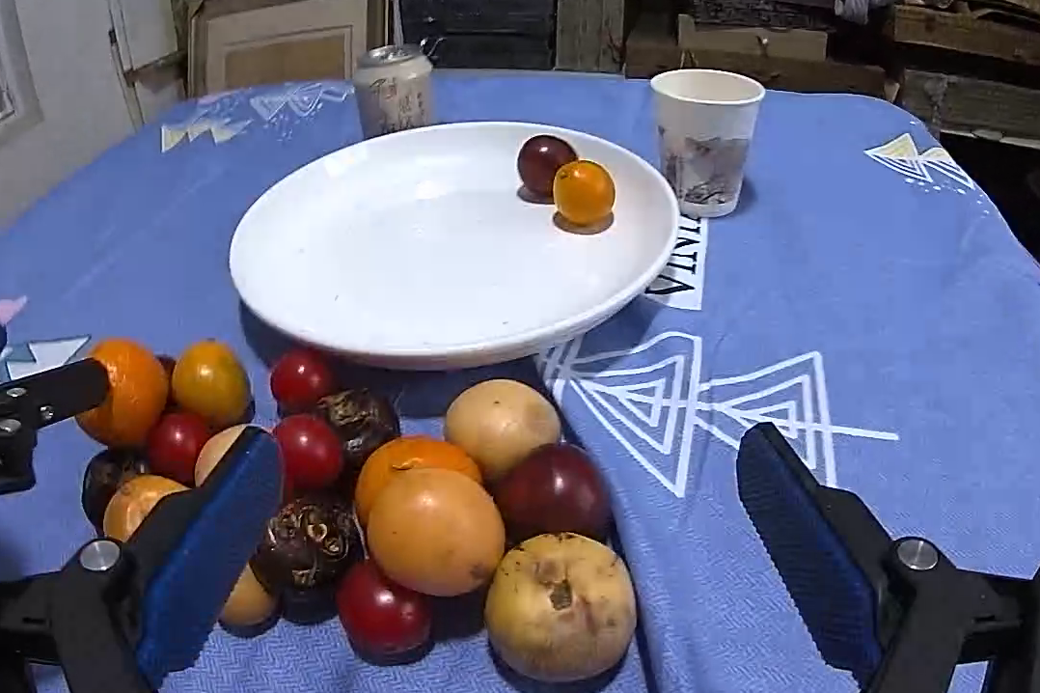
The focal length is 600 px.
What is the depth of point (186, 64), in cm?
150.9
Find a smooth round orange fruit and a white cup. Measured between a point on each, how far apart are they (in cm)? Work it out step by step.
Smooth round orange fruit: pixel (581, 189), depth ≈ 34.4 cm
White cup: pixel (703, 111), depth ≈ 33.0 cm
Difference across the image ≈ 8.6 cm
Depth difference = 34.4 − 33.0 = 1.4 cm
Distance = √(difference across the image² + depth difference²) = √(8.6² + 1.4²) = 8.7 cm
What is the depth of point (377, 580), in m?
0.159
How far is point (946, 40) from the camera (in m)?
0.930
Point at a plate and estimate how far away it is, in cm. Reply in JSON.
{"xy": [403, 250], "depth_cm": 35.1}
